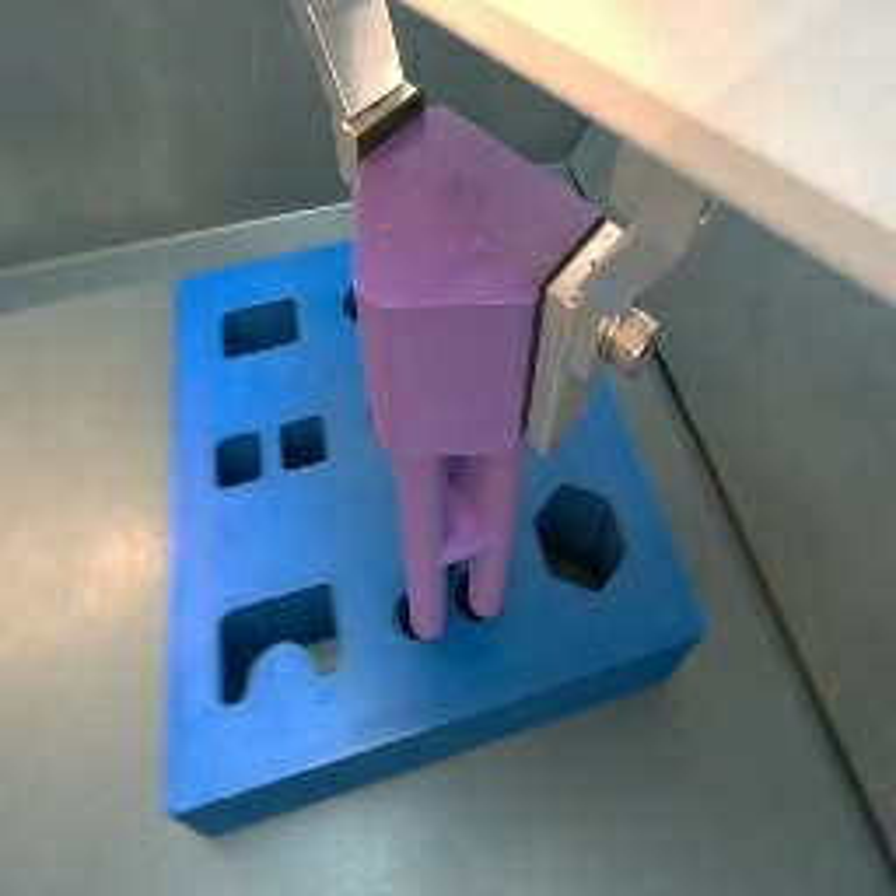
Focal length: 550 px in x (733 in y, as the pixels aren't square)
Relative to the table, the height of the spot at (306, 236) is 0.0 centimetres.
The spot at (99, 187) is 3.9 centimetres above the table.
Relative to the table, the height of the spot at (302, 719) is 5.0 centimetres.
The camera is 27.8 centimetres above the table.
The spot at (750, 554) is 0.0 centimetres above the table.
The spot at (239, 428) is 5.0 centimetres above the table.
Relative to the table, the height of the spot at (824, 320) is 7.3 centimetres.
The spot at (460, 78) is 6.0 centimetres above the table.
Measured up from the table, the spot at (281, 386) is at 5.0 centimetres.
